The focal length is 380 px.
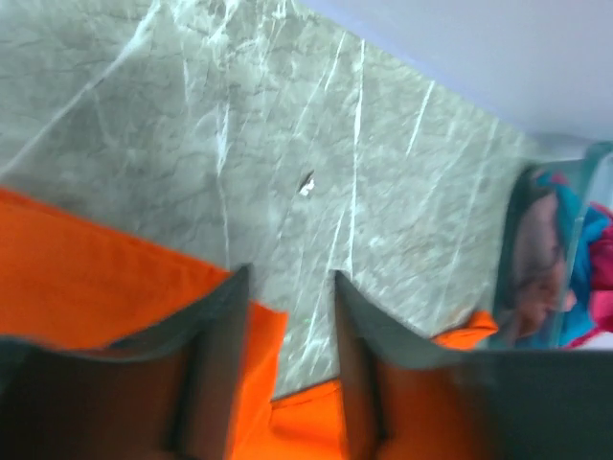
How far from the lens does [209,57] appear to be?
6.26 inches

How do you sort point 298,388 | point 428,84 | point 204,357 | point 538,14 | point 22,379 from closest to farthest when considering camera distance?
point 22,379, point 204,357, point 538,14, point 298,388, point 428,84

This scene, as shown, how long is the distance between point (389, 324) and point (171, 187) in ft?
0.364

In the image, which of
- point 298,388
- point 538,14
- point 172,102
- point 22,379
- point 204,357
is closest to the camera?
point 22,379

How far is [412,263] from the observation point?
32.7 cm

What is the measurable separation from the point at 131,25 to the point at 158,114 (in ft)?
0.105

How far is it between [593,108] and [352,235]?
0.271 m

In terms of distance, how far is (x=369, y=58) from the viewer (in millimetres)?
232

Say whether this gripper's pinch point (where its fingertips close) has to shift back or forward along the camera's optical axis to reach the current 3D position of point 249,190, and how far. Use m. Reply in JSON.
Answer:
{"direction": "forward", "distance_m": 0.039}

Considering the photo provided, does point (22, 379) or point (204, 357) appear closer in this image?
point (22, 379)

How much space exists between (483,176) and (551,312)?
0.680ft

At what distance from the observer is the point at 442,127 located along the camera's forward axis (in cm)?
31.7

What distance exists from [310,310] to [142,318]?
114 millimetres

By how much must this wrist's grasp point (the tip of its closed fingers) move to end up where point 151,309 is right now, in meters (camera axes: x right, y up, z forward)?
(-0.059, -0.015, 0.008)

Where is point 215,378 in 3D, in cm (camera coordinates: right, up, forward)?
(-2.3, -3.7, 9.5)

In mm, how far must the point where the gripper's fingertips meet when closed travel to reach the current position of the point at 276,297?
72

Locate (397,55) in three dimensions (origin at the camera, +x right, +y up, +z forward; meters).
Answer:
(0.063, 0.120, 0.252)

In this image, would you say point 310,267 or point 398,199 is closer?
point 310,267

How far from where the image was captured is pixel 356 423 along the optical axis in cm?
8.0

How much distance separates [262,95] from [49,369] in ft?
0.539

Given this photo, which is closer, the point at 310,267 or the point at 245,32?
the point at 245,32

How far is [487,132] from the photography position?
0.385 m

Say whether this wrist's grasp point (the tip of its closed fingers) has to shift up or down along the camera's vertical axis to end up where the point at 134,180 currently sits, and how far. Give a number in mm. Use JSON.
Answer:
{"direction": "up", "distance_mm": 38}

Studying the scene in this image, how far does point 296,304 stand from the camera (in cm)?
23.1

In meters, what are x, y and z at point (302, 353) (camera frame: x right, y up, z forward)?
(-0.002, -0.079, 0.245)

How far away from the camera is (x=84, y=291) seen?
13.6cm

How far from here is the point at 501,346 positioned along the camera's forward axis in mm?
550
